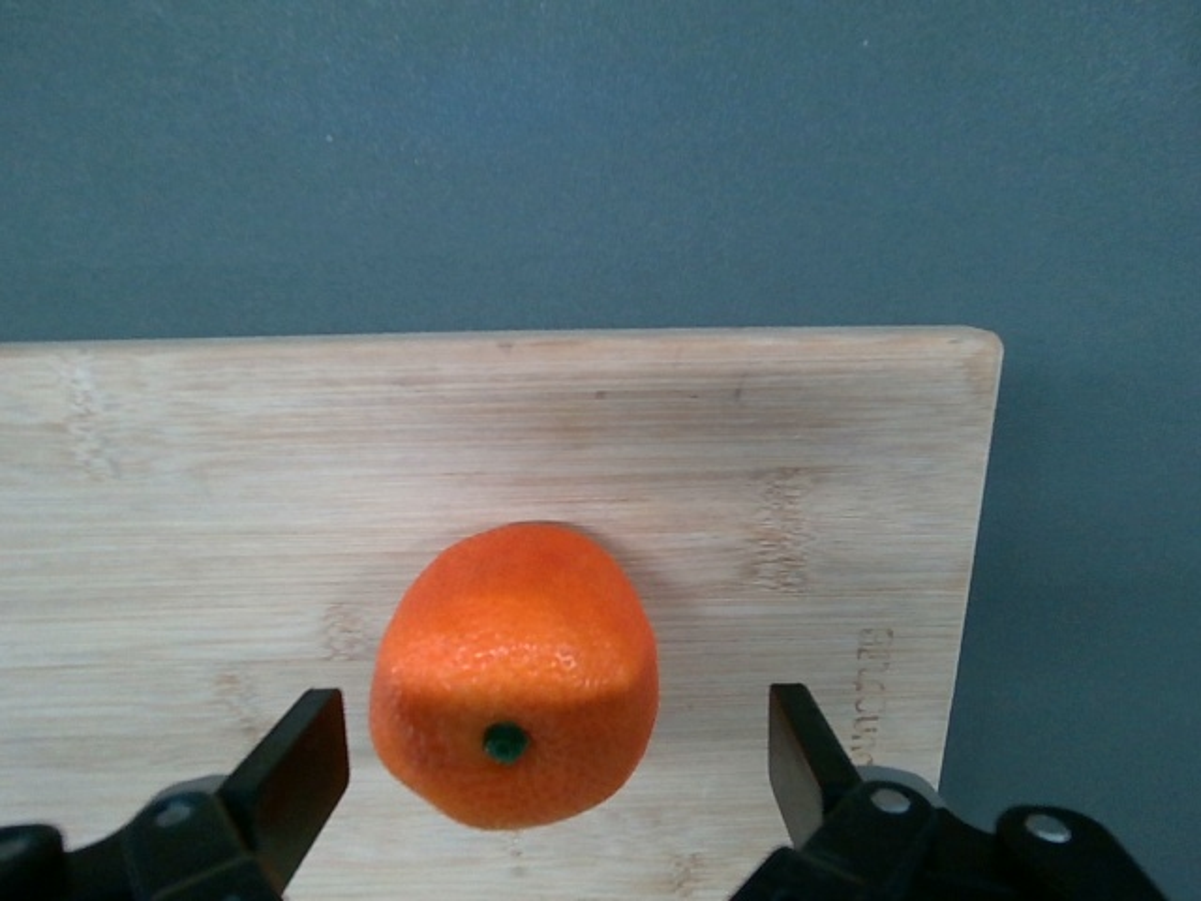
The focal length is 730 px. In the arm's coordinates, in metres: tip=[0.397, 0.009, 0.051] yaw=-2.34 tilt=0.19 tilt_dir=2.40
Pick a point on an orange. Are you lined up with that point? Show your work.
Orange: pixel (515, 686)
Spot straight below the gripper: (560, 733)
Offset right in the picture ≈ -0.008 m
Offset up in the picture ≈ 0.019 m
Picture right, in the arm's axes = (cos(yaw), sin(yaw)) = (cos(-2.34), sin(-2.34)) = (-0.696, -0.718)
Picture up, in the arm's axes = (-sin(yaw), cos(yaw)) = (0.718, -0.696)
Move = offset right × picture right + offset up × picture up = -0.008 × (-0.696, -0.718) + 0.019 × (0.718, -0.696) = (0.019, -0.007) m
Target = tip + move = (0.397, 0.009) + (0.019, -0.007) = (0.416, 0.002) m
Length of the move = √(0.019² + (-0.007)²) = 0.02025 m
Lined up (within 0.02 m)? 0.02025 ≥ 0.02, so no
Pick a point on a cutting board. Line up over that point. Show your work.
Cutting board: pixel (228, 507)
Spot straight below the gripper: (560, 733)
Offset right in the picture ≈ -0.090 m
Offset up in the picture ≈ 0.041 m
Picture right, in the arm's axes = (cos(yaw), sin(yaw)) = (cos(-2.34), sin(-2.34)) = (-0.696, -0.718)
Picture up, in the arm's axes = (-sin(yaw), cos(yaw)) = (0.718, -0.696)
Move = offset right × picture right + offset up × picture up = -0.090 × (-0.696, -0.718) + 0.041 × (0.718, -0.696) = (0.092, 0.036) m
Target = tip + move = (0.397, 0.009) + (0.092, 0.036) = (0.489, 0.045) m
Length of the move = √(0.092² + 0.036²) = 0.099 m
Lined up to begin with (within 0.02 m)? 0.099 ≥ 0.02, so no
